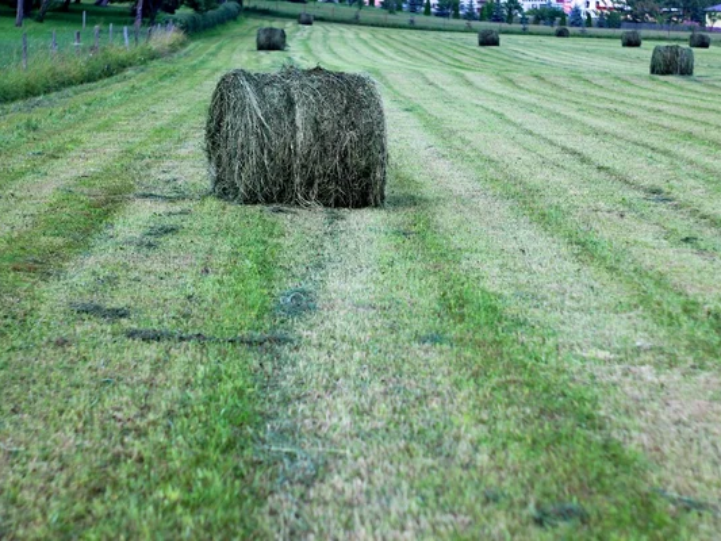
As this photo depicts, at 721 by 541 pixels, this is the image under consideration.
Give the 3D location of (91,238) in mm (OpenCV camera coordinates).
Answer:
(-2043, -241, 8826)

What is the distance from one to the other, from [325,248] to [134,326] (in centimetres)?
250

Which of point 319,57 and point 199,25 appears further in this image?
point 199,25

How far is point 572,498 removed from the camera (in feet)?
14.1

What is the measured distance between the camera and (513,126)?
17.8m

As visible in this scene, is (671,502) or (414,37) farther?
(414,37)

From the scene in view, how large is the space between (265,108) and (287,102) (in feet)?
0.69

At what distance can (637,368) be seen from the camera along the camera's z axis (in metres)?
5.82

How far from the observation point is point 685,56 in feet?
103

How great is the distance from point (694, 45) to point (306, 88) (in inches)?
1838

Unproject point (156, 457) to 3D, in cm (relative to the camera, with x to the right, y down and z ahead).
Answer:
(-81, 74, 461)

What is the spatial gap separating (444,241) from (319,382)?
359 centimetres

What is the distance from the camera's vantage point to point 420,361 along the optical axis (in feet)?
19.2

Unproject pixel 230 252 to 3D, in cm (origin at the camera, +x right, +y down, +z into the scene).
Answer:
(-94, -13, 841)

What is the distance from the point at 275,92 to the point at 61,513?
6.56m

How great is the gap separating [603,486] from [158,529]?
166cm

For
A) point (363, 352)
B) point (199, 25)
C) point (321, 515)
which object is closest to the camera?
point (321, 515)

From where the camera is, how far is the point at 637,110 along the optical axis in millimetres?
20935

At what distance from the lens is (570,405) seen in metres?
5.24

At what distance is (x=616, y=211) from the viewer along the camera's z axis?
34.2 ft

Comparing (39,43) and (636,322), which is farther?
(39,43)

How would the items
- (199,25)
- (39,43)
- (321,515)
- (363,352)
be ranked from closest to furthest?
(321,515)
(363,352)
(39,43)
(199,25)

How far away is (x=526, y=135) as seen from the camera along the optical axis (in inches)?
652
